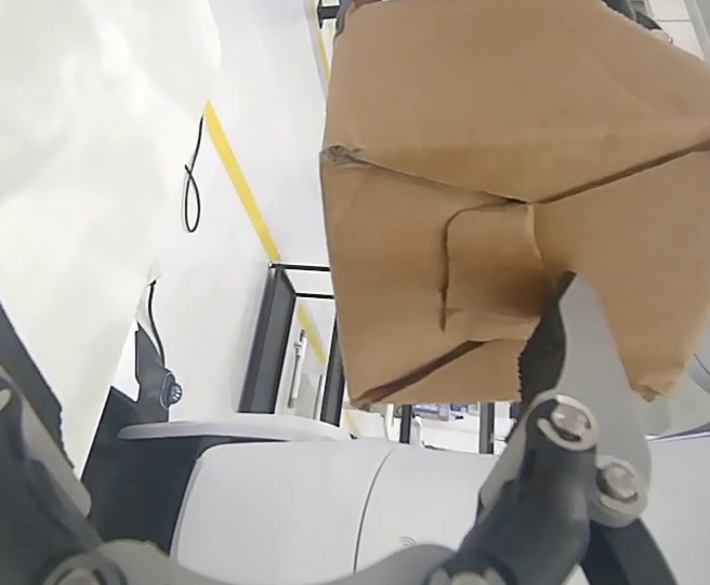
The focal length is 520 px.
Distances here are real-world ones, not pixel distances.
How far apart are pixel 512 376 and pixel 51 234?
0.294 m

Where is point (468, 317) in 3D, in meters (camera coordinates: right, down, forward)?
(0.026, 0.006, 0.127)

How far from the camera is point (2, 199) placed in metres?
0.266

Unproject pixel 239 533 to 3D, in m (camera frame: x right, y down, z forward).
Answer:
(-0.107, 0.224, 0.486)

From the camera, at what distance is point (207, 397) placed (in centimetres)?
201.1

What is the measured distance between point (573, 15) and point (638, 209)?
2.36 inches

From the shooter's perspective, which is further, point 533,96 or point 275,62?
point 275,62

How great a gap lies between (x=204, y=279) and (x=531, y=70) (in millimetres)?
1878

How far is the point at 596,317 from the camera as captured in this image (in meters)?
0.111

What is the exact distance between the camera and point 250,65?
2.189 m

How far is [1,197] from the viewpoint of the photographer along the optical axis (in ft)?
0.868

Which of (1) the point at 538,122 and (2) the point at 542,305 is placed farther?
(2) the point at 542,305

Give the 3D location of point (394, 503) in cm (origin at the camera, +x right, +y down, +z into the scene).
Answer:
(3.2, 17.8, 46.0)

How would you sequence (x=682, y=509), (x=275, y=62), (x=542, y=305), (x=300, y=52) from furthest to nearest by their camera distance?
1. (x=300, y=52)
2. (x=275, y=62)
3. (x=682, y=509)
4. (x=542, y=305)

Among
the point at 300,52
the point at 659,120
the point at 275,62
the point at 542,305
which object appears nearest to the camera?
the point at 659,120

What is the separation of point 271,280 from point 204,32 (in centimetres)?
211.7

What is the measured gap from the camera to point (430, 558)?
6.5 centimetres

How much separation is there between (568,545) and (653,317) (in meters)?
0.076

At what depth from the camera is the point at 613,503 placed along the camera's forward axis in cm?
8.3

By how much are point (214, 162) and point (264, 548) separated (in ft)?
5.512

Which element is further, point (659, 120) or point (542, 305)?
point (542, 305)

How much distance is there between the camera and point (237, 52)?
6.711ft

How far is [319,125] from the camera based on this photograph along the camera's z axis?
3351mm
